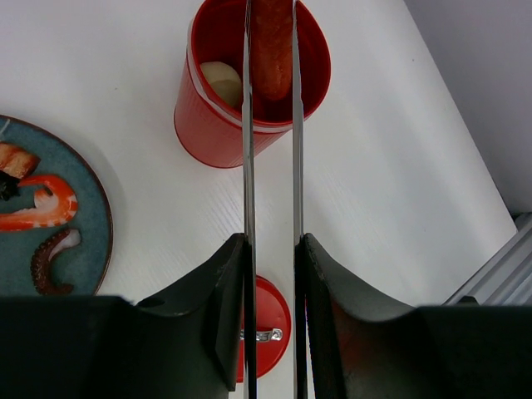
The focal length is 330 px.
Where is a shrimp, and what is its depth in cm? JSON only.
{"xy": [54, 209], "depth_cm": 28.2}
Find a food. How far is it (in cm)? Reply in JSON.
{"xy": [67, 238], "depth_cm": 28.1}
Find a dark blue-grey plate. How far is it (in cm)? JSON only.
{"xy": [80, 266], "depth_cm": 29.0}
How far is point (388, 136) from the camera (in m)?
0.45
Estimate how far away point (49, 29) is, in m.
0.32
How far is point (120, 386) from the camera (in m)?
0.03
